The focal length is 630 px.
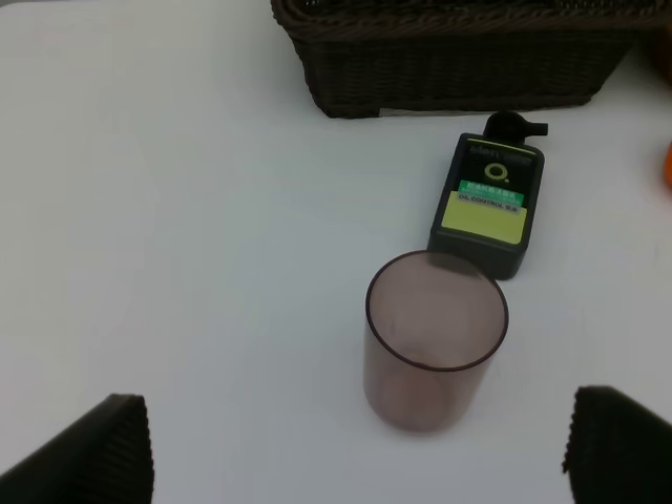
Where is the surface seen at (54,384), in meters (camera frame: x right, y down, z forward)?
(-0.175, 0.078, 0.392)

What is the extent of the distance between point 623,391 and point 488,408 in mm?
85

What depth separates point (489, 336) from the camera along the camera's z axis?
1.035 feet

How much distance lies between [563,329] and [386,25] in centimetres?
23.9

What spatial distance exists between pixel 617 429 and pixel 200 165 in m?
0.44

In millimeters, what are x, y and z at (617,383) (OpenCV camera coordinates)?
(172, 79, 399)

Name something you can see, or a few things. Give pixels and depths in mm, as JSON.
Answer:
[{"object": "dark basket", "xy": [462, 58], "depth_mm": 484}, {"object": "cup", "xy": [433, 338], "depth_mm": 380}, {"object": "dark green bottle", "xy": [488, 203], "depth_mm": 434}]

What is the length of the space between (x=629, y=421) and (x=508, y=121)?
16.59 inches

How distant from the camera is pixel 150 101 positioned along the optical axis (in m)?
0.54

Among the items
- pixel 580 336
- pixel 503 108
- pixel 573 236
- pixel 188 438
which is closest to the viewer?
pixel 188 438

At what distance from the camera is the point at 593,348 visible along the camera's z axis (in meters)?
0.41

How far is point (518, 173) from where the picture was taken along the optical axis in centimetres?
45.0

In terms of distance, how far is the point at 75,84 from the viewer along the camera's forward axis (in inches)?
21.77

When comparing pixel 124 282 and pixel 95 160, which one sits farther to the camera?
pixel 95 160

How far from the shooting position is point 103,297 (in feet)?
1.41

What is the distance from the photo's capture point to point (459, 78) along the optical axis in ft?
1.65

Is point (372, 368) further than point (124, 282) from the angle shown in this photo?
No

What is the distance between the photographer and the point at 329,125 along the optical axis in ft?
1.74
